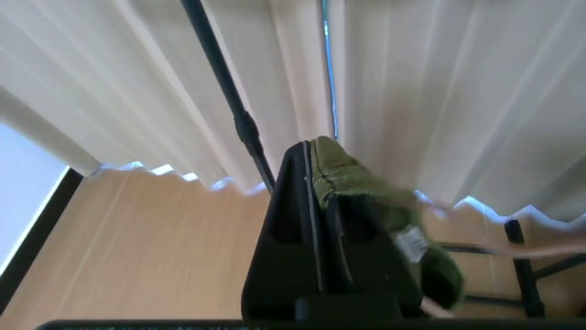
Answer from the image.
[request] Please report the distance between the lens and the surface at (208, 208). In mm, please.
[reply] 1419 mm
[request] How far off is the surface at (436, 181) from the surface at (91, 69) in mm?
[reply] 1146 mm
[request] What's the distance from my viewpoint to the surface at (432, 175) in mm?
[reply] 1011 mm
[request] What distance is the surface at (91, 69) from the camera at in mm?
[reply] 872 mm
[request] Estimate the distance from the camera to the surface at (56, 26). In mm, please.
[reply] 749 mm
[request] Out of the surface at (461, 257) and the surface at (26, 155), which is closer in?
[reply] the surface at (461, 257)
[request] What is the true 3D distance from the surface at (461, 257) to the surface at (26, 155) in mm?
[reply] 1849 mm
